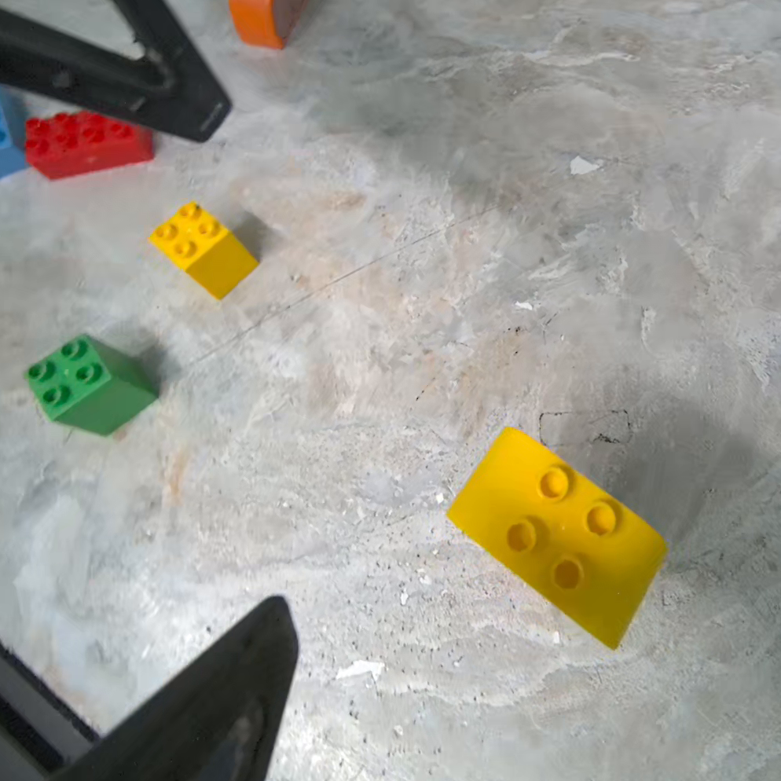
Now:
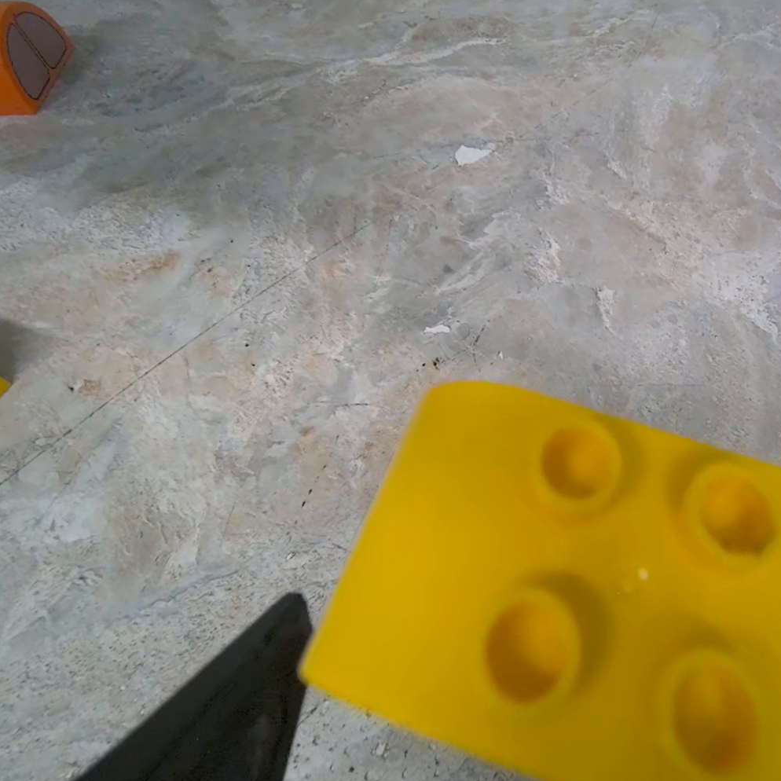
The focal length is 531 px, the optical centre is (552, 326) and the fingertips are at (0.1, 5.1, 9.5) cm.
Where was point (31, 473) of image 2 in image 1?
[267, 327]
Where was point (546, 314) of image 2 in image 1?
[602, 317]
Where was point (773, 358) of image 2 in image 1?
[756, 401]
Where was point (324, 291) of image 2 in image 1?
[454, 253]
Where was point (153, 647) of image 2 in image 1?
[324, 453]
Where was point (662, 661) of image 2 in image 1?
[559, 554]
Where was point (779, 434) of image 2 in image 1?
[738, 457]
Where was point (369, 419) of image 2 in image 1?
[466, 356]
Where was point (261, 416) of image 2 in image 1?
[401, 332]
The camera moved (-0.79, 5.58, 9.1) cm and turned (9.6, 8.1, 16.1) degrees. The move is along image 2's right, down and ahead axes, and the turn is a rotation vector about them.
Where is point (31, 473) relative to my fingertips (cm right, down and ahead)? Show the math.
In image 1: (267, 327)
Lens distortion: small
Corrected for the turn = (267, 327) rotated by (-9.6, -8.1, -16.1) degrees = (179, 521)
Parallax in x = 179 − 31 = 148 px
Pixels from centre = 179 − 552 = -373 px
Depth = (focal length × move right − pixels from centre × move ahead) ÷ parallax = (531 × (-0.79) − (-373) × 9.1) ÷ 148 = (-419.49 − (-3394.3)) ÷ 148 = 2974.81 ÷ 148 = 20.1 cm
Right of the camera ≈ -19.8 cm
Down from the camera ≈ 5.2 cm
From the fingertips = (right, down, depth) − fingertips = (-19.8, 5.2, 20.1) − (0.1, 5.1, 9.5) = (-19.9, 0.1, 10.6) cm
Between the fingers? no
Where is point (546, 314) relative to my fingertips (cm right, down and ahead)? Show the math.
In image 1: (602, 317)
Lens distortion: small
Corrected for the turn = (602, 317) rotated by (-9.6, -8.1, -16.1) degrees = (536, 402)
Parallax in y = 402 − 314 = 88 px
Pixels from centre = 402 − 326 = 76 px
Depth = (focal length × move down − pixels from centre × move ahead) ÷ parallax = (531 × 5.58 − 76 × 9.1) ÷ 88 = (2962.98 − 691.6) ÷ 88 = 2271.38 ÷ 88 = 25.8 cm
Right of the camera = (x − centre x) × depth ÷ focal length = (546 − 552) × 25.8 ÷ 531 = -0.3 cm
Down from the camera = (y − centre y) × depth ÷ focal length = (314 − 326) × 25.8 ÷ 531 = -0.6 cm
From the fingertips = (right, down, depth) − fingertips = (-0.3, -0.6, 25.8) − (0.1, 5.1, 9.5) = (-0.4, -5.7, 16.3) cm
Between the fingers? no
